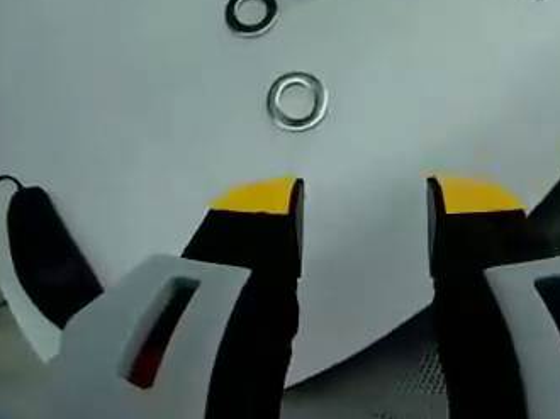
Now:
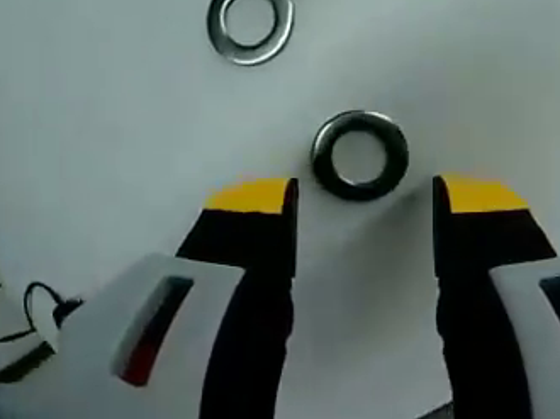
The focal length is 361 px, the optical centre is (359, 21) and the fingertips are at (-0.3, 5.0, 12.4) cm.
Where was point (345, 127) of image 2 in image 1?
[292, 82]
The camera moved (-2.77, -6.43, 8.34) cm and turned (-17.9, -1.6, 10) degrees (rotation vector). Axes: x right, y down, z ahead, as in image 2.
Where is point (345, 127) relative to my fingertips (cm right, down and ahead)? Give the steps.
Match in image 1: (292, 82)
Lens distortion: small
With the camera's turn undone = (292, 82) rotated by (17.9, 1.6, -10) degrees = (305, -21)
Shift in y = -21 - 127 = -148 px
Pixels from centre = -21 - 21 = -42 px
Depth = (focal length * move down - pixels from centre * move ahead) / shift = (361 * (-6.43) - (-42) * 8.34) / (-148) = (-2321.23 - (-350.28)) / (-148) = -1970.95 / (-148) = 13.3 cm
Right of the camera = (x - centre x) * depth / focal length = (345 - 359) * 13.3 / 361 = -0.5 cm
Down from the camera = (y - centre y) * depth / focal length = (127 - 21) * 13.3 / 361 = 3.9 cm
Offset = (right, down, depth) - fingertips = (-0.5, 3.9, 13.3) - (-0.3, 5.0, 12.4) = (-0.2, -1.1, 0.9) cm
Would closing now pinch that exact spot? maybe
